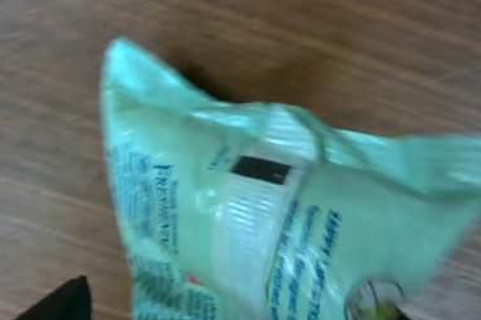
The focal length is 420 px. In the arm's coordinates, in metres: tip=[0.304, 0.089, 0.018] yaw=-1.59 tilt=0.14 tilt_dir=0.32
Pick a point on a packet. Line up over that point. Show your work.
Packet: at (294, 219)
Going straight down, the gripper lands at: (220, 233)
Error right in the image ≈ 0.017 m
Error up in the image ≈ 0.023 m
Image right, in the arm's axes = (cos(yaw), sin(yaw)) = (cos(-1.59), sin(-1.59)) = (-0.019, -1.000)
Image up, in the arm's axes = (-sin(yaw), cos(yaw)) = (1.000, -0.019)
Move = error right × image right + error up × image up = 0.017 × (-0.019, -1.000) + 0.023 × (1.000, -0.019) = (0.023, -0.017) m
New position = tip + move = (0.304, 0.089) + (0.023, -0.017) = (0.327, 0.072) m
Distance to move = √(0.023² + (-0.017)²) = 0.029 m
Lined up before moving (within 0.02 m)? 0.029 ≥ 0.02, so no
